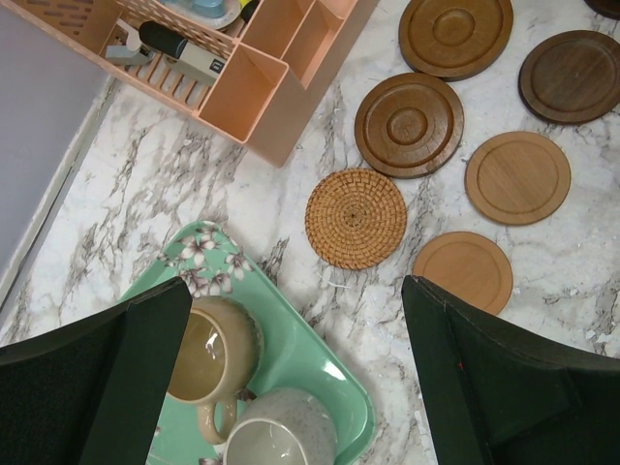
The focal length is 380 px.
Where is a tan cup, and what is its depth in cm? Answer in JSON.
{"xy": [203, 363], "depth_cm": 40.3}
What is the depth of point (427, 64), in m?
0.384
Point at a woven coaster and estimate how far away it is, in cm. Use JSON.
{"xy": [356, 212], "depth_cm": 39.6}
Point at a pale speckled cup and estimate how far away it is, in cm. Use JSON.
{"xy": [285, 428], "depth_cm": 30.9}
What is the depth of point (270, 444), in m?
0.379
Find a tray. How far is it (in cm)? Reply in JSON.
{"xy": [201, 256], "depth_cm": 44.9}
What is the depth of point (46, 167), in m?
0.532
